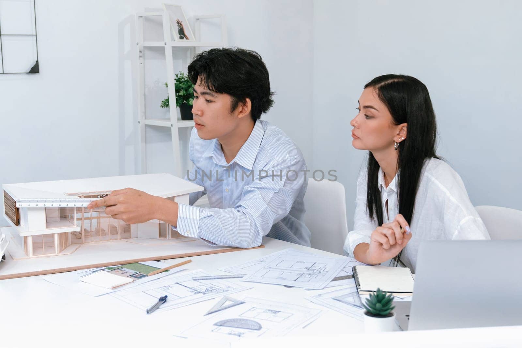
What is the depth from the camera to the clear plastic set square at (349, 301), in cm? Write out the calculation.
Opposite edges: (332, 297), (363, 307)
Real size across the line of sight ≈ 7.4 cm
Size in pixels = sqrt((363 - 332)^2 + (307 - 297)^2) = 33 px
Focal length ≈ 490 px
Depth = focal length * real size / size in pixels = 490 * 7.4 / 33 = 109.9 cm
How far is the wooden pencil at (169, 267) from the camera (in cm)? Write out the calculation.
Opposite edges: (147, 275), (191, 260)
Real size across the line of sight ≈ 12.6 cm
Size in pixels = sqrt((191 - 147)^2 + (275 - 260)^2) = 46 px
Depth = focal length * real size / size in pixels = 490 * 12.6 / 46 = 134.2 cm
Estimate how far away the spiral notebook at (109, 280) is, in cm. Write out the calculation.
Opposite edges: (80, 278), (133, 281)
Real size across the line of sight ≈ 13.2 cm
Size in pixels = sqrt((133 - 80)^2 + (281 - 278)^2) = 53 px
Depth = focal length * real size / size in pixels = 490 * 13.2 / 53 = 122.0 cm
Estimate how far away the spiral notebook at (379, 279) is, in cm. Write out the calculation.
Opposite edges: (353, 278), (413, 279)
Real size across the line of sight ≈ 15.0 cm
Size in pixels = sqrt((413 - 353)^2 + (279 - 278)^2) = 60 px
Depth = focal length * real size / size in pixels = 490 * 15.0 / 60 = 122.5 cm
